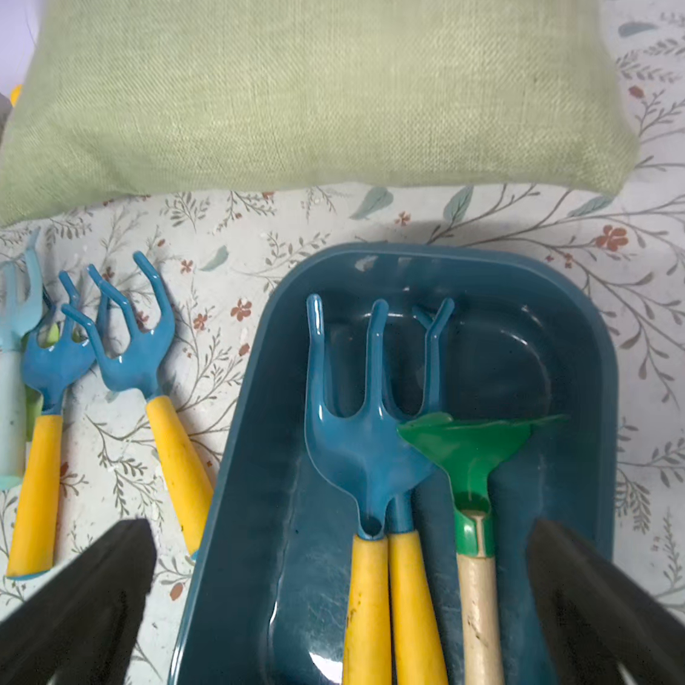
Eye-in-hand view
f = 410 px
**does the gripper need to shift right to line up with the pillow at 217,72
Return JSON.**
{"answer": false}

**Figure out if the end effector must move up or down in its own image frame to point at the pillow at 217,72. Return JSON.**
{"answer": "up"}

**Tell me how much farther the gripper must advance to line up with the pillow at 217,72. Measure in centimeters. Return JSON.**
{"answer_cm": 18.7}

